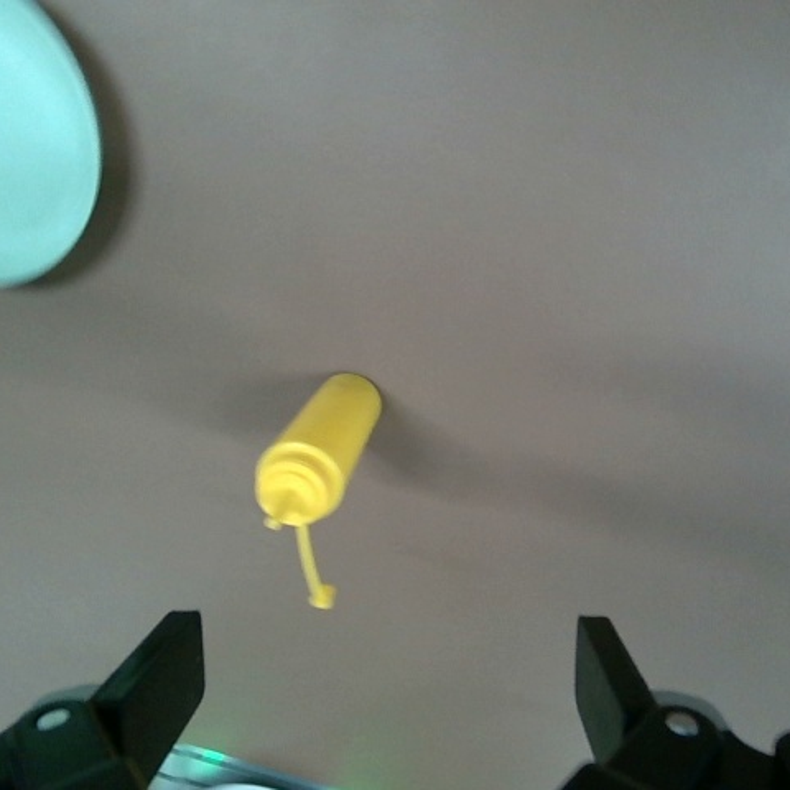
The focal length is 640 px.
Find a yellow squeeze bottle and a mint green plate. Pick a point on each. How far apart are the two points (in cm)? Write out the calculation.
Yellow squeeze bottle: at (303, 476), depth ≈ 35.0 cm
Mint green plate: at (2, 135), depth ≈ 42.4 cm
Offset across the image ≈ 31.0 cm
Depth offset = 42.4 - 35.0 = 7.4 cm
Distance = sqrt(offset across the image^2 + depth offset^2) = sqrt(31.0^2 + 7.4^2) = 31.9 cm
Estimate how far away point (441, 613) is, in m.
0.53
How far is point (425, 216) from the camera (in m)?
0.42
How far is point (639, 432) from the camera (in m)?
0.46
